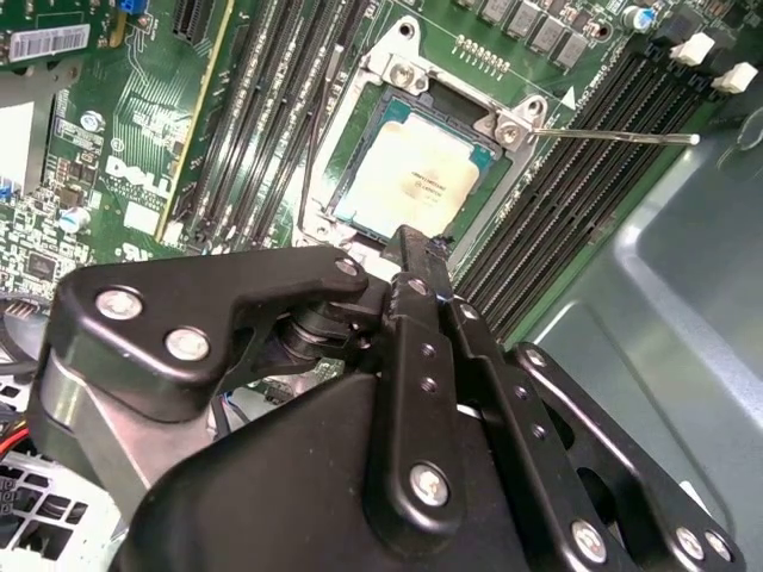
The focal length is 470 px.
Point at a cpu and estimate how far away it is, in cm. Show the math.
Position in the image: (411, 174)
Opposite edges: (383, 235), (442, 130)
Size in the image = √((442 - 383)² + (235 - 130)²) = 120 px
Physical size ≈ 4.8 cm
Distance from the camera = focal length · physical size / size in the image = 470 · 4.8 / 120 = 18.8 cm
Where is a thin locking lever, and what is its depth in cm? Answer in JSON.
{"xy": [614, 136], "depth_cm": 13.6}
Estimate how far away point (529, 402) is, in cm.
9.3
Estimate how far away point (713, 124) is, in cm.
18.1
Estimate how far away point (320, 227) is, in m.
0.198
